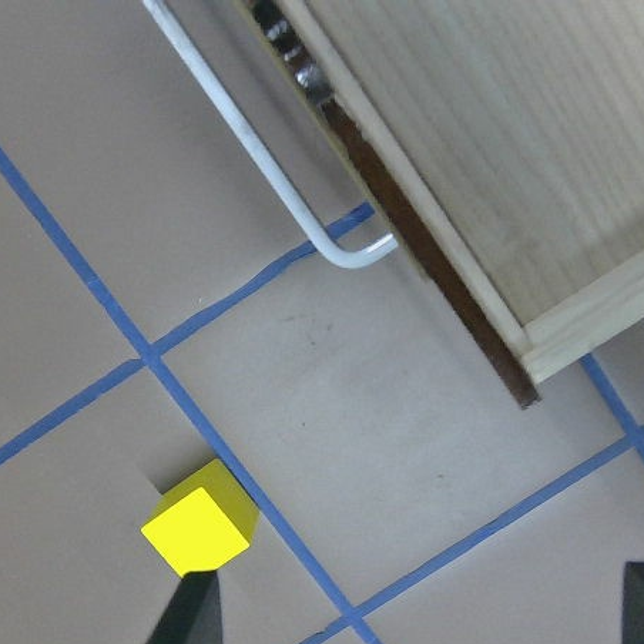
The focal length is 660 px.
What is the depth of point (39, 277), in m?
0.431
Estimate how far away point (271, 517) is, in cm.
46.8
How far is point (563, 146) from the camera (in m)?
0.305
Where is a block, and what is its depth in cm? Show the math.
Location: (201, 523)
Endpoints: (162, 555), (242, 492)
Span in the image = √((242 − 162)² + (555 − 492)²) = 102 px
Actual span ≈ 6.5 cm
Distance = focal length × actual span ÷ span in the image = 660 × 6.5 ÷ 102 = 42.1 cm
